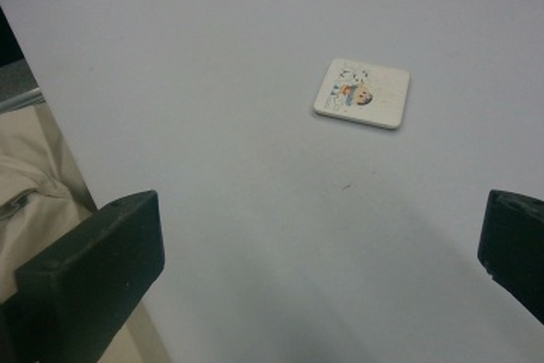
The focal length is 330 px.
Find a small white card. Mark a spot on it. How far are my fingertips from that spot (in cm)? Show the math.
Where the fingertips would meet: at (316, 206), depth ≈ 11.2 cm
Small white card: at (361, 97), depth ≈ 22.1 cm
Ahead = object depth - fingertip depth = 22.1 - 11.2 = 10.9 cm
Right of the fingertips ≈ 3.9 cm
Down from the fingertips ≈ -6.5 cm
Total distance = √(ahead² + right² + down²) = √(10.9² + 3.9² + (-6.5)²) = 13.3 cm
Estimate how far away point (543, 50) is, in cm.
24.9
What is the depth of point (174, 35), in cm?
27.8
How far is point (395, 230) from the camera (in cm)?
17.3
